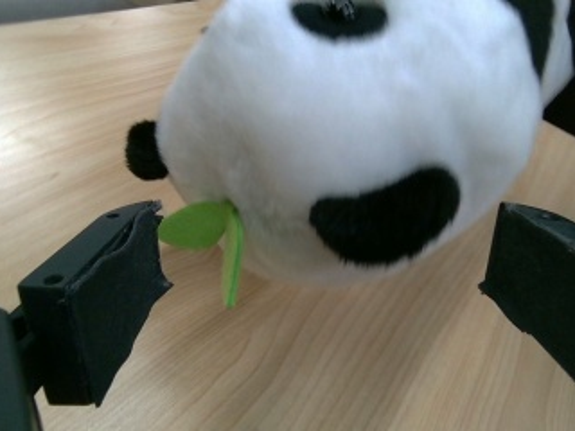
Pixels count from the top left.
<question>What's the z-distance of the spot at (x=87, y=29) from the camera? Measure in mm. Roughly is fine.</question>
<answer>360</answer>
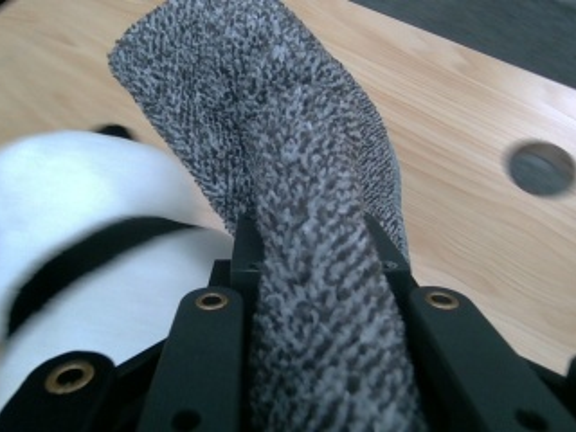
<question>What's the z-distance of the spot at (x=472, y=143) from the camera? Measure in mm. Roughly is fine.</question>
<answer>308</answer>
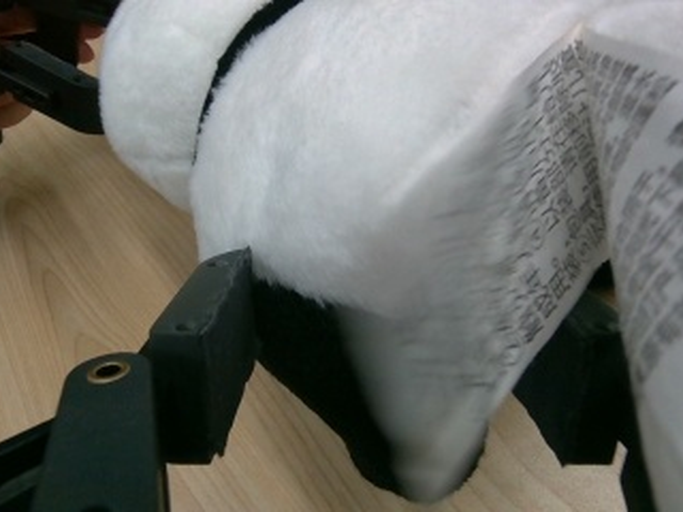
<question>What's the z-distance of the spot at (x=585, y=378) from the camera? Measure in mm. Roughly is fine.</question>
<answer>68</answer>
